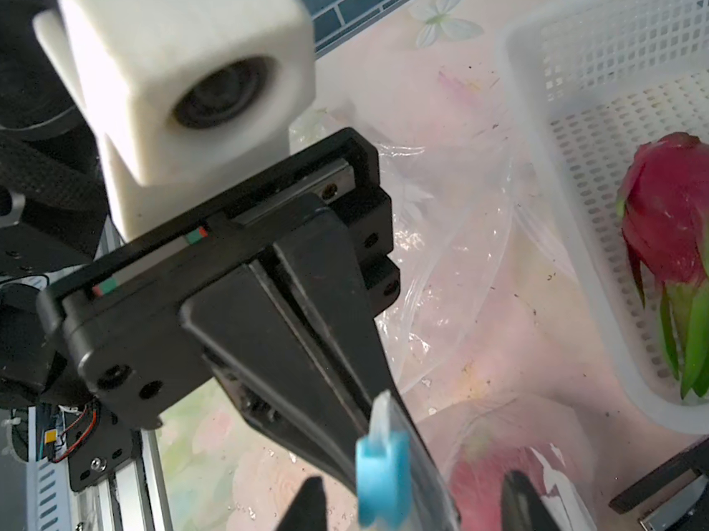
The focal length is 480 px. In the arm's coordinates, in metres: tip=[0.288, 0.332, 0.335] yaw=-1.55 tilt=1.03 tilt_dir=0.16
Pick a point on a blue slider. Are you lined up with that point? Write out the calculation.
Blue slider: at (383, 474)
Where the gripper would land if it went straight down: (403, 493)
Offset right in the image ≈ -0.002 m
Offset up in the image ≈ 0.003 m
Image right, in the arm's axes = (cos(yaw), sin(yaw)) = (cos(-1.55), sin(-1.55)) = (0.021, -1.000)
Image up, in the arm's axes = (-sin(yaw), cos(yaw)) = (1.000, 0.021)
Move = offset right × image right + offset up × image up = -0.002 × (0.021, -1.000) + 0.003 × (1.000, 0.021) = (0.003, 0.002) m
Target = tip + move = (0.288, 0.332) + (0.003, 0.002) = (0.291, 0.334) m
Length of the move = √(0.003² + 0.002²) = 0.004 m
Lined up (within 0.02 m)? 0.004 < 0.02, so yes
